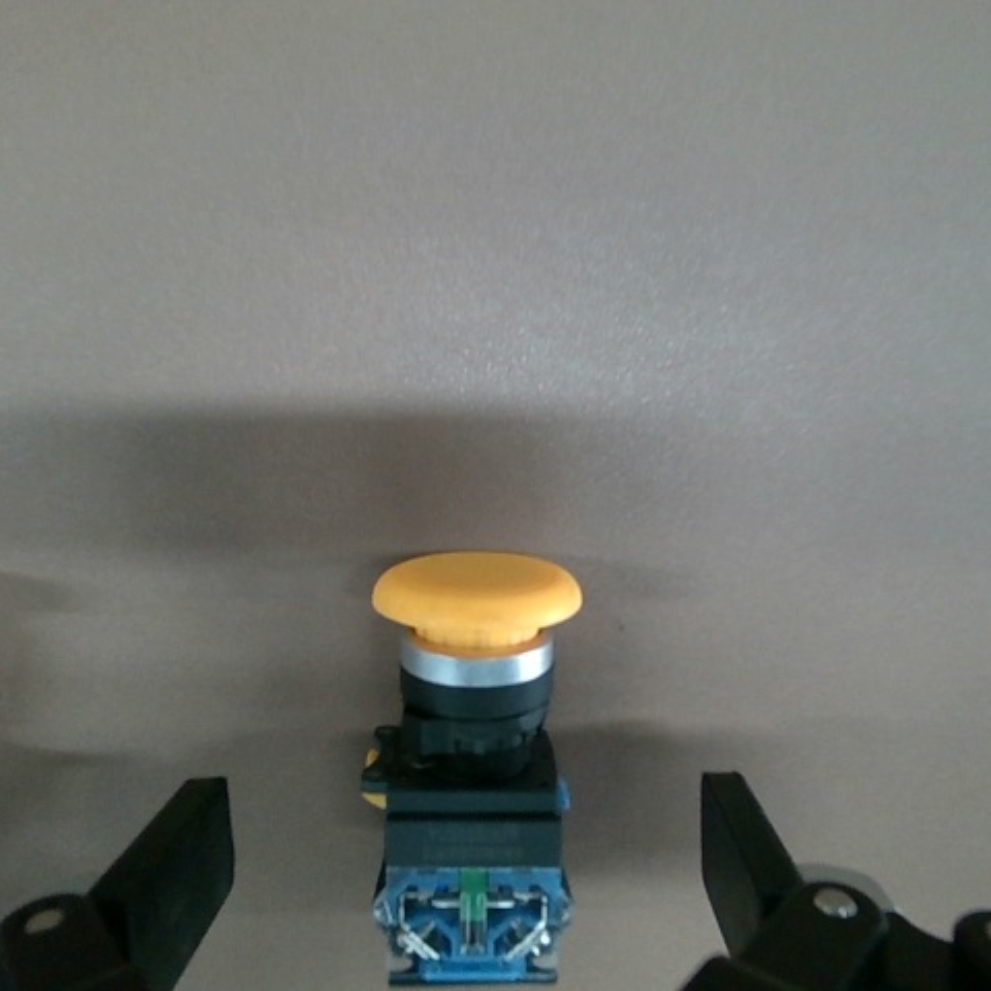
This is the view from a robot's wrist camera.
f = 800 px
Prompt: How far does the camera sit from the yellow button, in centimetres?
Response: 15.1 centimeters

